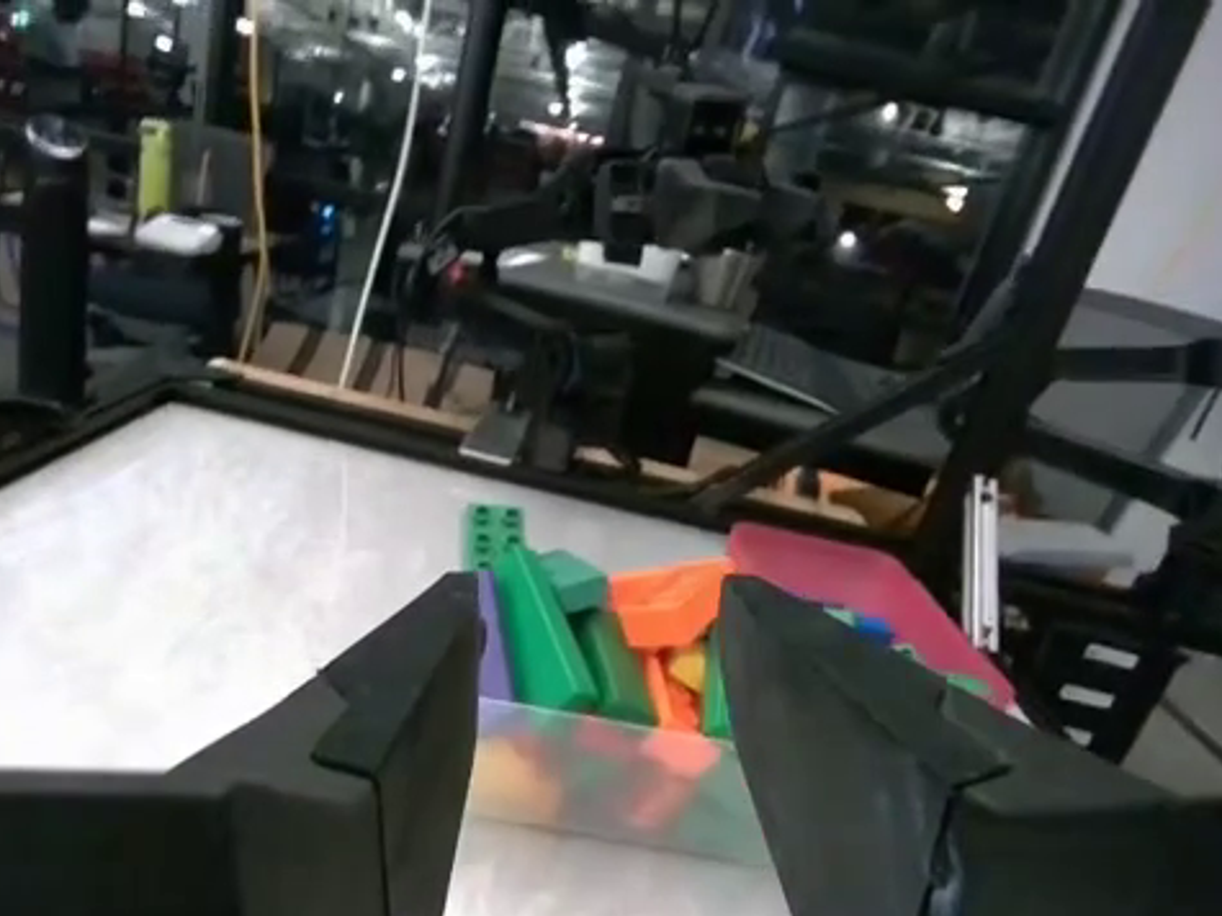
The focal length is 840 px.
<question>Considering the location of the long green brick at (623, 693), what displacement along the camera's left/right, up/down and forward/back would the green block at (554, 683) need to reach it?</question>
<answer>30 mm to the right, then 5 mm down, then 2 mm forward</answer>
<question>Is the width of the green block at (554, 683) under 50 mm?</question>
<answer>yes</answer>
